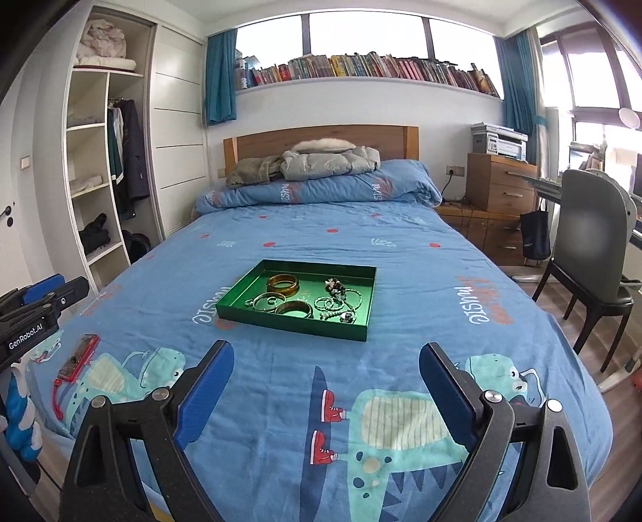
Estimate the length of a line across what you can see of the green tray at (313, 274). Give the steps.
Real size ≈ 30.5 cm
Edges: (232, 287), (371, 304)
Size in pixels = √((371 − 232)² + (304 − 287)²) = 140 px
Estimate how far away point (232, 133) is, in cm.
175.1
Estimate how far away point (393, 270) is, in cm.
63.2
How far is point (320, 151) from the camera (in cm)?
144.6
